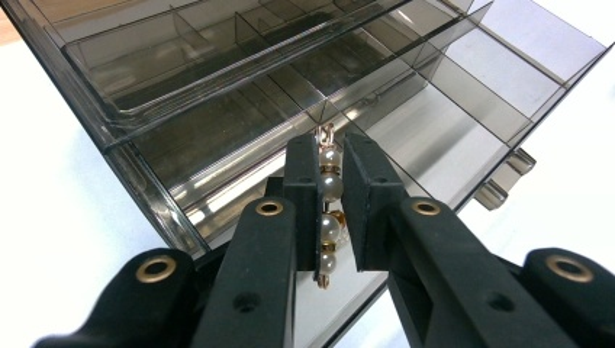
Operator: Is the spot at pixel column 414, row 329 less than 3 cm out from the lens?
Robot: No
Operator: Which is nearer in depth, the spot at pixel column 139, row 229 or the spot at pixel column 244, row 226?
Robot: spot at pixel column 244, row 226
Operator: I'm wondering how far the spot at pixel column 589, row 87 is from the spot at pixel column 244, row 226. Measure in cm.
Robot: 38.3
